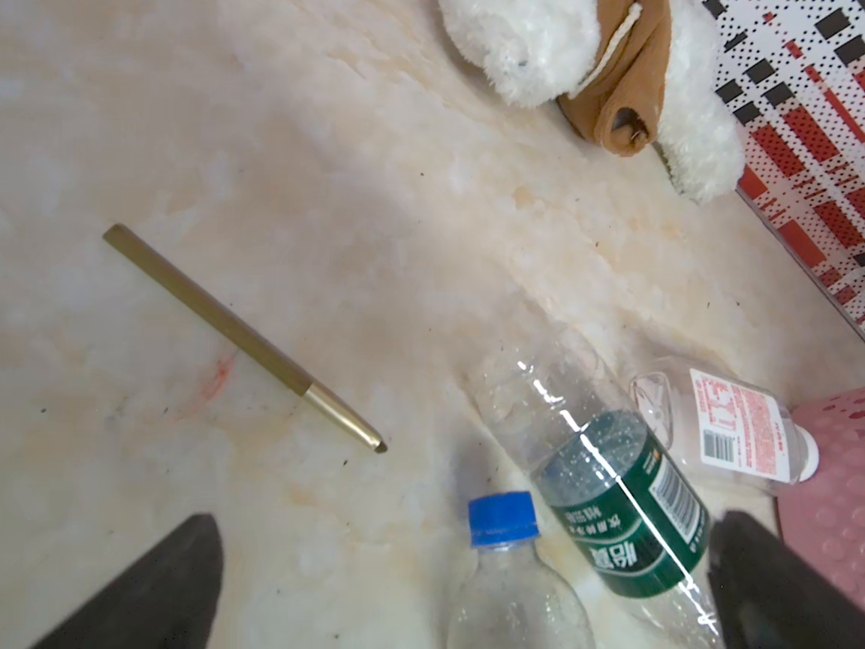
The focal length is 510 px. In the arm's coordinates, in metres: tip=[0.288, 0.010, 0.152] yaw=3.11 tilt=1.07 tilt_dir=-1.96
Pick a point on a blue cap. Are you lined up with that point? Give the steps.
Blue cap: at (499, 514)
Where the gripper would land, going straight down: (271, 546)
Error right in the picture ~ 0.087 m
Error up in the picture ~ 0.012 m
Picture right, in the arm's axes = (cos(yaw), sin(yaw)) = (cos(3.11), sin(3.11)) = (-1.000, 0.032)
Picture up, in the arm's axes = (-sin(yaw), cos(yaw)) = (-0.032, -1.000)
Move = error right * picture right + error up * picture up = 0.087 * (-1.000, 0.032) + 0.012 * (-0.032, -1.000) = (-0.087, -0.009) m
New position = tip + move = (0.288, 0.010) + (-0.087, -0.009) = (0.201, 0.001) m
Distance to move = sqrt((-0.087)**2 + (-0.009)**2) = 0.087 m
Lined up (within 0.02 m)? 0.087 >= 0.02, so no
